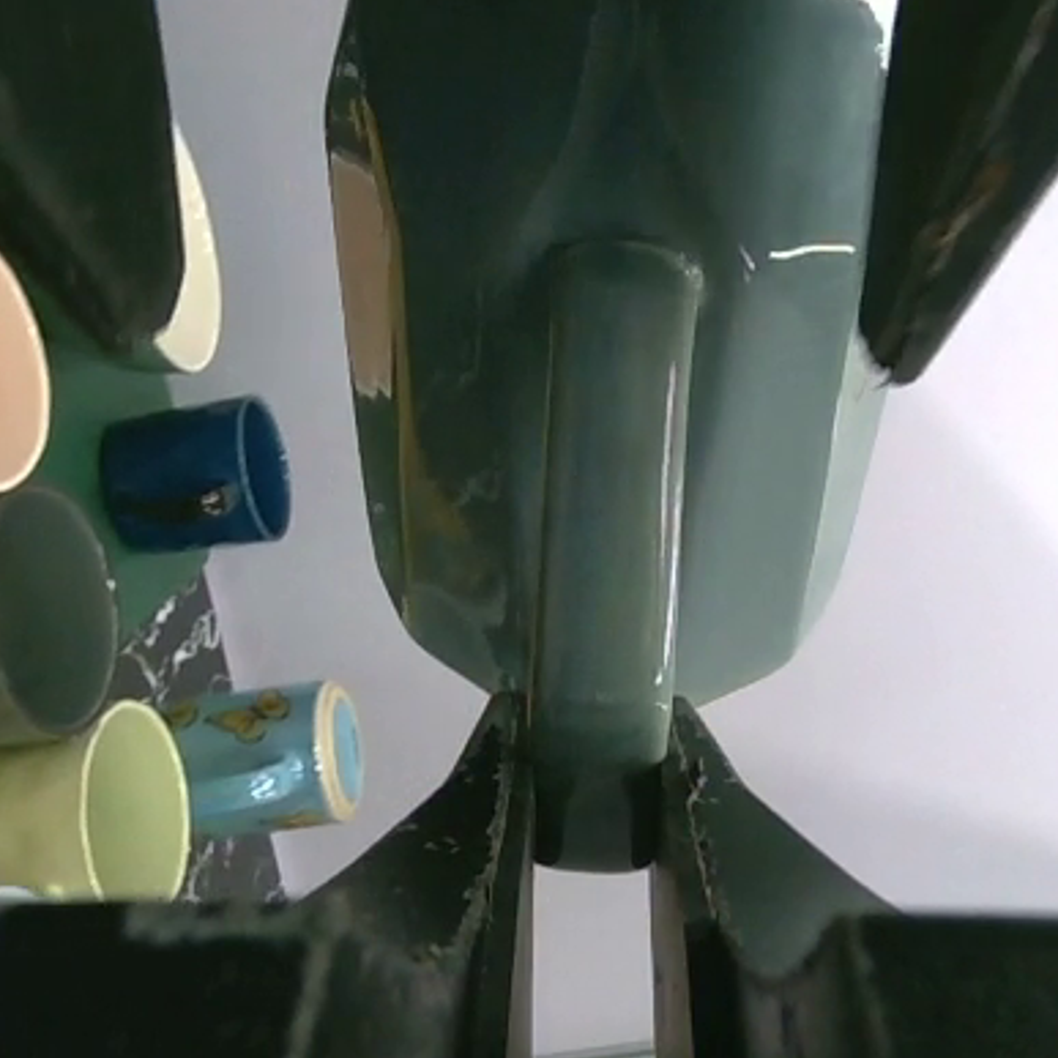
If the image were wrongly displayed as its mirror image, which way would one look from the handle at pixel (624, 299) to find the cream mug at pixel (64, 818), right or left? Right
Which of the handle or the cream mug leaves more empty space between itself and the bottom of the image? The handle
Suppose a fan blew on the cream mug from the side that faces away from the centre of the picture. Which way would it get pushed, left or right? Right
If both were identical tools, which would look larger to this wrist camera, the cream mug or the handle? The handle
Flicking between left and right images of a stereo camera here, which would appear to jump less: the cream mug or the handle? The cream mug
